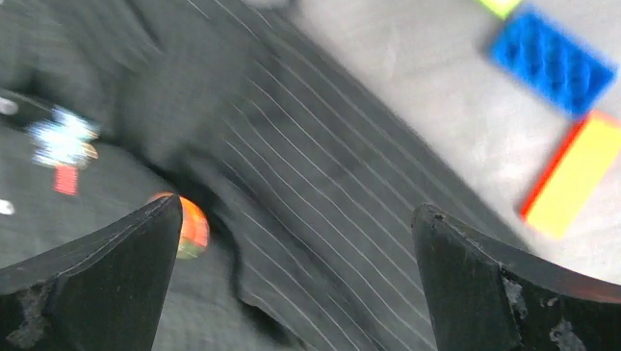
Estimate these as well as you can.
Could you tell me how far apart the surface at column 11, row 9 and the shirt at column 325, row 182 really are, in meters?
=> They're about 0.262 m apart.
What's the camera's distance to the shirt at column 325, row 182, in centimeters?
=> Around 29.1 cm.
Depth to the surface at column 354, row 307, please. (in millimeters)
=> Approximately 299 mm.
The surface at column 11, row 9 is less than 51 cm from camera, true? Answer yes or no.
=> yes
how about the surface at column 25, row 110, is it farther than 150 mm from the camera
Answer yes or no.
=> yes
